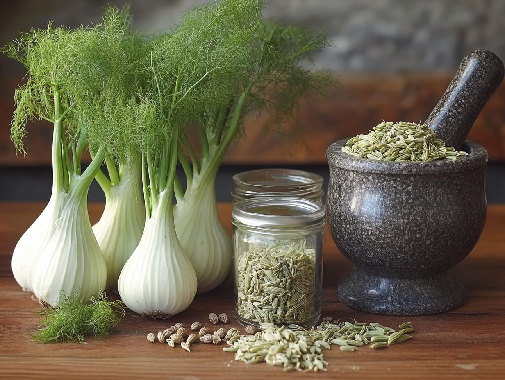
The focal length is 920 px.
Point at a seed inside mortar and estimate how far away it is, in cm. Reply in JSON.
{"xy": [401, 144], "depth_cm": 69.1}
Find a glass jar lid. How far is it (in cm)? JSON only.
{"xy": [278, 212], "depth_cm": 71.1}
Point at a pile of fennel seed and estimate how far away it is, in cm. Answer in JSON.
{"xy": [310, 342], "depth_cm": 65.3}
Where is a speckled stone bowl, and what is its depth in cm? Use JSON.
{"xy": [405, 228], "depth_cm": 68.4}
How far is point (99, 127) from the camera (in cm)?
68.6
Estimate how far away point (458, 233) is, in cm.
68.9
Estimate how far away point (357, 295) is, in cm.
72.8
